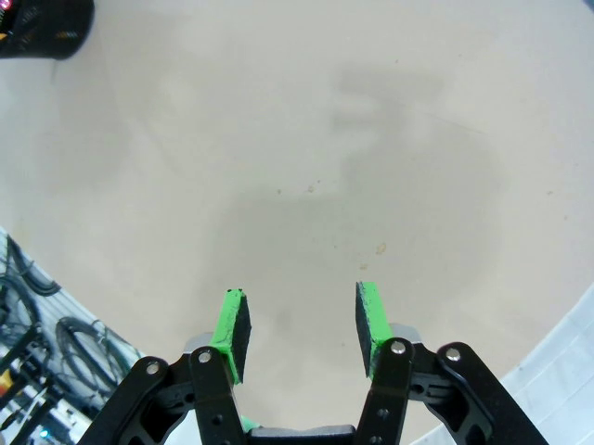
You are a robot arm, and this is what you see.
The pen holder at column 42, row 27 and the point at column 103, row 353 differ in depth, and the closer of them is the pen holder at column 42, row 27.
The point at column 218, row 241 and the point at column 35, row 409 differ in depth, and the closer of them is the point at column 218, row 241.
The point at column 113, row 412 and the point at column 238, row 184 differ in depth, and the closer of them is the point at column 113, row 412.
The scene depth at the point at column 327, row 250 is 296 mm.
Taking depth into account, the point at column 406, row 291 and the pen holder at column 42, row 27 are 412 mm apart.
The scene depth at the point at column 406, row 291 is 300 mm.
